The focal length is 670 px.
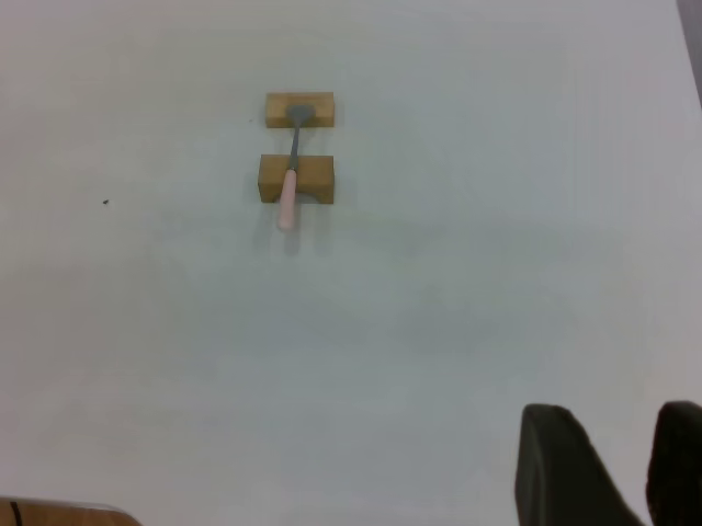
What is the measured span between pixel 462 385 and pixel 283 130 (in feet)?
0.912

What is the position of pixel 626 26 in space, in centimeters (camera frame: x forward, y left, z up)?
(67.1, -28.1, 24.2)

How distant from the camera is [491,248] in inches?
21.43

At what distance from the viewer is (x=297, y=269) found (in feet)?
1.750

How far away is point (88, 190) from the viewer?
0.569 meters

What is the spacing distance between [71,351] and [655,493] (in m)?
0.454

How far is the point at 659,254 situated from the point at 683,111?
16.4 centimetres

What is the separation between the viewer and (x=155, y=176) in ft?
1.891

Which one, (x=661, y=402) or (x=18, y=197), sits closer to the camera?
(x=661, y=402)

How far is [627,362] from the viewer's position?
0.497 metres

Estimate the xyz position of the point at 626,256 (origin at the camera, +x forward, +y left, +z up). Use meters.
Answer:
(0.541, -0.227, 0.009)

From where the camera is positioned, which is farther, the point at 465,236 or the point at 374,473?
the point at 465,236

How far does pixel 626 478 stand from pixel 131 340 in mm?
365

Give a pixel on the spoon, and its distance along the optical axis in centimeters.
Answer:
[290,181], 53.0 centimeters

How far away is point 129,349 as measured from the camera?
19.65 inches

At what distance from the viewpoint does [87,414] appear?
0.475m

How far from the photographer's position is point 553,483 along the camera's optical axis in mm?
93

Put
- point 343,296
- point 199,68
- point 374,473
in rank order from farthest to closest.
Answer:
point 199,68 > point 343,296 > point 374,473
